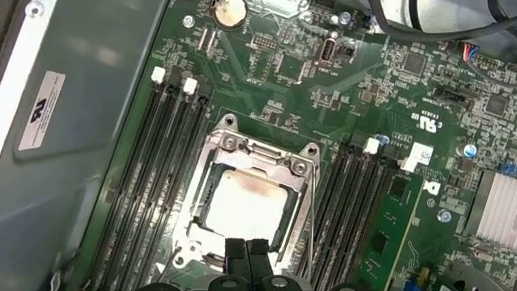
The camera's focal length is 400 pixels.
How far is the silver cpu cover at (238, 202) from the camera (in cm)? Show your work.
Real size ≈ 7.5 cm
Edge pixels: (190, 186), (303, 225)
Size in pixels = √((303 - 190)² + (225 - 186)²) = 120 px
Distance = focal length · real size / size in pixels = 400 · 7.5 / 120 = 25.0 cm
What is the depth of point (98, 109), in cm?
20.6
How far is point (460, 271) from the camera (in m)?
0.215
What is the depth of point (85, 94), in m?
0.182
